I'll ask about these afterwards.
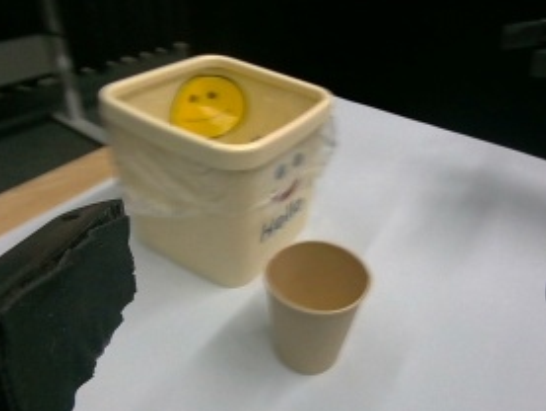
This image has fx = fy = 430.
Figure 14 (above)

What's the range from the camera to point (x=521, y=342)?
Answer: ~13.9 inches
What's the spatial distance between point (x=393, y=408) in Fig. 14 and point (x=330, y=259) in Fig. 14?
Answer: ~4.6 inches
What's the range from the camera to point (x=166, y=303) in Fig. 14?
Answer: ~14.9 inches
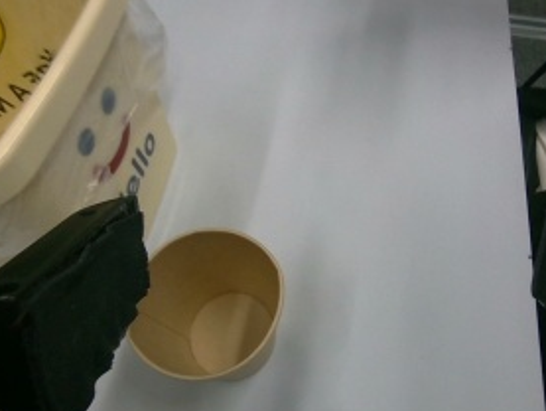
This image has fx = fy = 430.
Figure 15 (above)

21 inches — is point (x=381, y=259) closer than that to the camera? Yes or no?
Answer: Yes
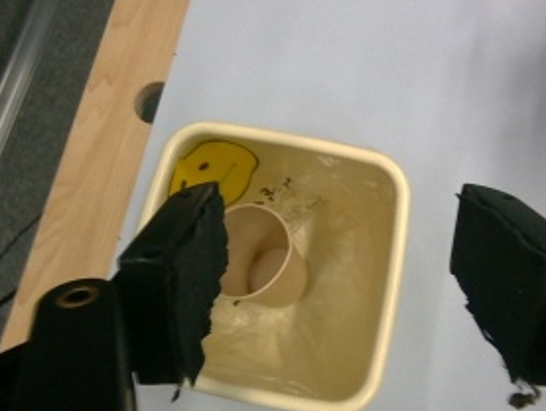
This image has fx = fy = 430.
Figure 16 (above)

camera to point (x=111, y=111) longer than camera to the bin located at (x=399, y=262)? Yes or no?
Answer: Yes
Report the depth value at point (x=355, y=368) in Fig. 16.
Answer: ~10.7 inches
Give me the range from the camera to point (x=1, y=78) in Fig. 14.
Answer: ~71.0 inches
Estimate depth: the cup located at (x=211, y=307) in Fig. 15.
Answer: ~11.1 inches
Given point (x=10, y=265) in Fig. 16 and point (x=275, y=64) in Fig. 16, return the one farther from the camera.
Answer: Point (x=10, y=265) in Fig. 16
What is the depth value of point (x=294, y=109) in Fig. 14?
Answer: ~16.9 inches
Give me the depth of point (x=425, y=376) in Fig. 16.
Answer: ~14.3 inches
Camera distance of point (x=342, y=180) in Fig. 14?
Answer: ~21.6 inches
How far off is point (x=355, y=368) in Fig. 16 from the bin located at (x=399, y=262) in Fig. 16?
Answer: ~3.1 inches
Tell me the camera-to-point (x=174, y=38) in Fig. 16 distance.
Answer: ~19.3 inches
